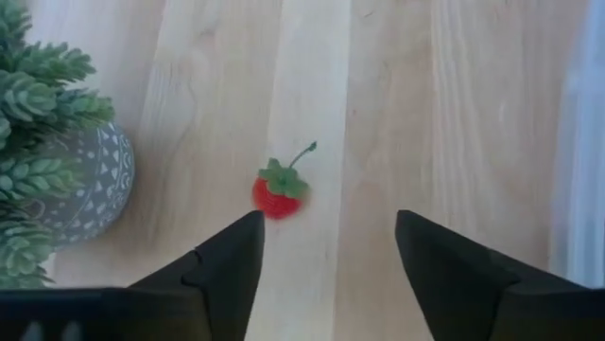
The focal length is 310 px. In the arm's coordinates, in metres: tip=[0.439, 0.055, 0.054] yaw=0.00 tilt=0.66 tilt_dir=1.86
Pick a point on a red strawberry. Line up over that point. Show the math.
Red strawberry: at (276, 192)
Spot straight below the gripper: (347, 237)
Error right in the picture: about -0.038 m
Error up in the picture: about 0.024 m
Picture right, in the arm's axes = (cos(yaw), sin(yaw)) = (cos(0.00), sin(0.00)) = (1.000, 0.000)
Picture up, in the arm's axes = (-sin(yaw), cos(yaw)) = (0.000, 1.000)
Move = error right * picture right + error up * picture up = -0.038 * (1.000, 0.000) + 0.024 * (0.000, 1.000) = (-0.038, 0.024) m
Goal = tip + move = (0.439, 0.055) + (-0.038, 0.024) = (0.401, 0.079) m
Distance to move = sqrt((-0.038)^2 + 0.024^2) = 0.045 m
Lined up to begin with (within 0.02 m)? 0.045 >= 0.02, so no
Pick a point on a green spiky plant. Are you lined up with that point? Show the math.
Green spiky plant: at (34, 177)
Spot straight below the gripper: (347, 237)
Error right in the picture: about -0.110 m
Error up in the picture: about 0.018 m
Picture right, in the arm's axes = (cos(yaw), sin(yaw)) = (cos(0.00), sin(0.00)) = (1.000, 0.000)
Picture up, in the arm's axes = (-sin(yaw), cos(yaw)) = (0.000, 1.000)
Move = error right * picture right + error up * picture up = -0.110 * (1.000, 0.000) + 0.018 * (0.000, 1.000) = (-0.110, 0.018) m
Goal = tip + move = (0.439, 0.055) + (-0.110, 0.018) = (0.329, 0.073) m
Distance to move = sqrt((-0.110)^2 + 0.018^2) = 0.111 m
Lined up (within 0.02 m)? 0.111 >= 0.02, so no
